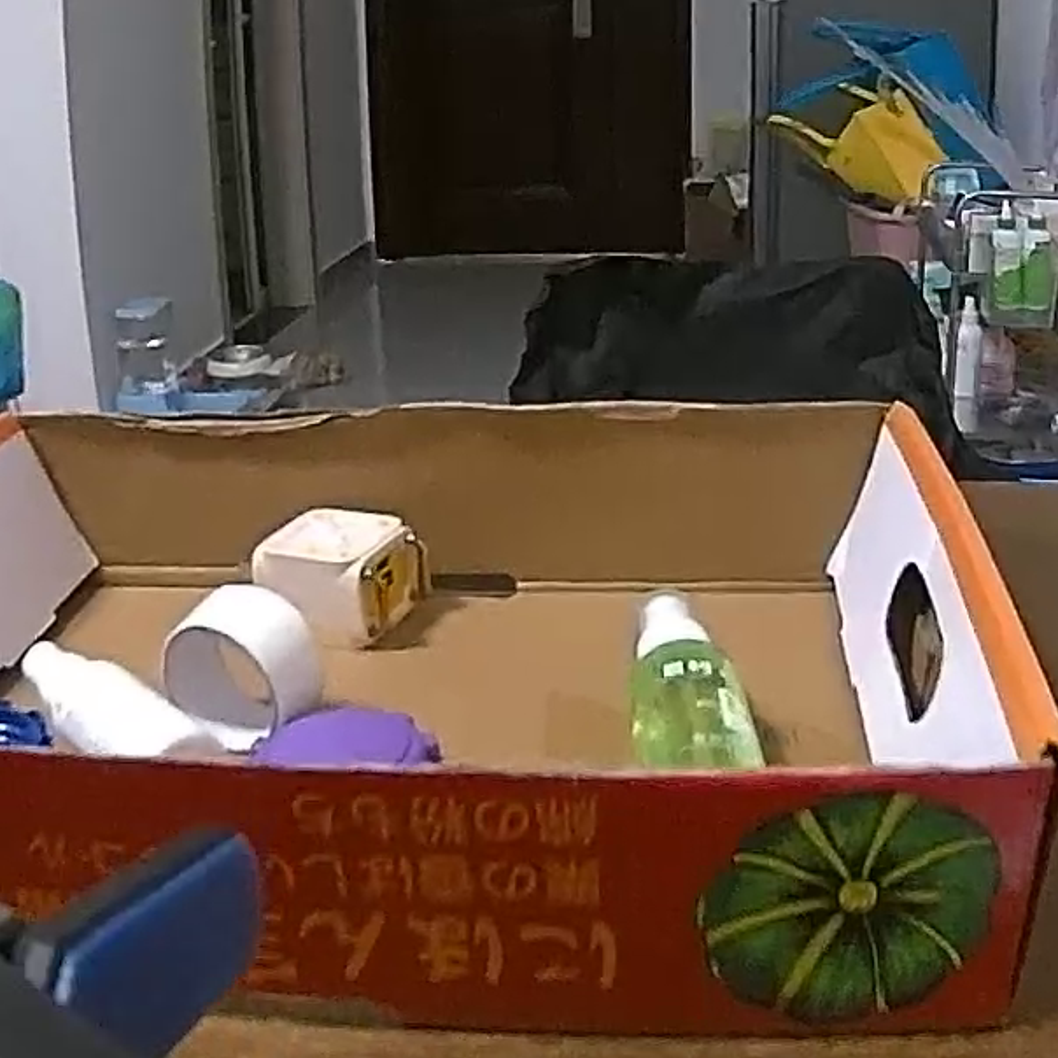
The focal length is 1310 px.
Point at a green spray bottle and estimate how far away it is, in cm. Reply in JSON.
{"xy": [692, 691], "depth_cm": 33.8}
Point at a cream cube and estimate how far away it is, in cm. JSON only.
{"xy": [340, 573], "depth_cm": 41.2}
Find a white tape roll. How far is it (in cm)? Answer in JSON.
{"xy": [244, 652], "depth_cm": 34.3}
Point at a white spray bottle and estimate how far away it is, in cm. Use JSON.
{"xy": [105, 703], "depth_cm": 33.6}
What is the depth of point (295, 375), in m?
3.05
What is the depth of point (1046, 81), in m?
2.32
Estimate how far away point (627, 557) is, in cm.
46.1
